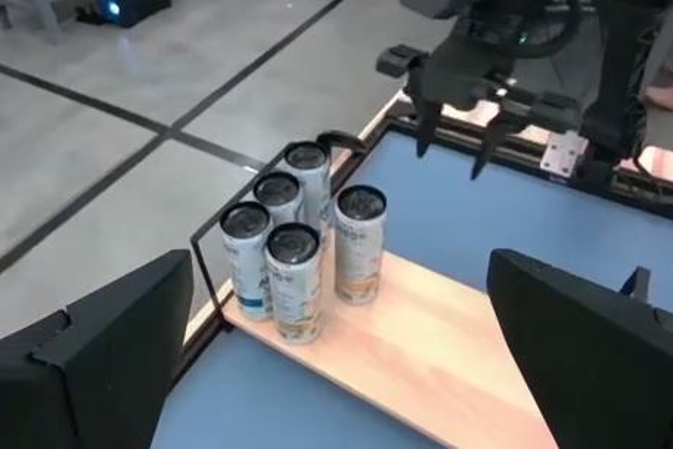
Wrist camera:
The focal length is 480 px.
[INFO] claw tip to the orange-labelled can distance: 42.0 cm
